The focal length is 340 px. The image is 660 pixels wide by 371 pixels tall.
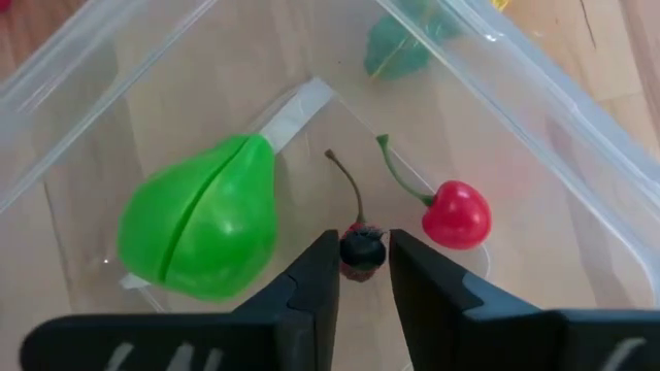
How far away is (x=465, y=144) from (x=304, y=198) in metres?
0.075

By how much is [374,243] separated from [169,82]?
0.117 metres

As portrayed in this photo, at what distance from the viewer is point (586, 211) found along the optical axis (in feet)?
0.484

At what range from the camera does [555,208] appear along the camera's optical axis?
0.484 ft

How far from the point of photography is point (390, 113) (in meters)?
0.148

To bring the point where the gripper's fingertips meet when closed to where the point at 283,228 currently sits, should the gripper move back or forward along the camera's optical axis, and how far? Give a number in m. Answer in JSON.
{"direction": "forward", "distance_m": 0.038}

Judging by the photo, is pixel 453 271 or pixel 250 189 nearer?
pixel 453 271

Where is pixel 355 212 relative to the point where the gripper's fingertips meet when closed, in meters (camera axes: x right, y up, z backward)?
(-0.001, 0.007, -0.038)

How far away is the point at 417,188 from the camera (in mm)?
148

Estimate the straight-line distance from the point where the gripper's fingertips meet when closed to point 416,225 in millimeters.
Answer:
46

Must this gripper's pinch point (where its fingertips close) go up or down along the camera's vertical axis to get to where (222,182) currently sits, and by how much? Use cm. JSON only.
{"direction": "up", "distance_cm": 2.0}

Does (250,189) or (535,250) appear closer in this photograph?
(250,189)

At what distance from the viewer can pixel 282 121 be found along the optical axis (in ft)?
0.486

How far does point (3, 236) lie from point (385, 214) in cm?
16.9

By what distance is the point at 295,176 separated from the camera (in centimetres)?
14.8

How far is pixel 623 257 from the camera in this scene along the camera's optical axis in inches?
5.79

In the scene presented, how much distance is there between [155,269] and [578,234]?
17.1cm

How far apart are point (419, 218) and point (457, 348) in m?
0.090

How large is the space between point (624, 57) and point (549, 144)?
0.173ft

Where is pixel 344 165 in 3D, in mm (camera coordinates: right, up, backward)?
(5, 10, -148)

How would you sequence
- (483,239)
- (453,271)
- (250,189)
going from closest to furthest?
1. (453,271)
2. (250,189)
3. (483,239)

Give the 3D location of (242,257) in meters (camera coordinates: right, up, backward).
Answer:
(-0.030, -0.024, -0.112)

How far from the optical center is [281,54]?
14.9 cm

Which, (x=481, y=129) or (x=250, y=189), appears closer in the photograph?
(x=250, y=189)

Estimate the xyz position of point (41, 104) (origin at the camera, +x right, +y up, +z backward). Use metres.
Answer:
(-0.131, 0.037, -0.148)

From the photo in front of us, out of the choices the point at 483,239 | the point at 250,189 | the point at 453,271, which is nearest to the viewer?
the point at 453,271

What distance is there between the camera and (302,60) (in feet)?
0.489
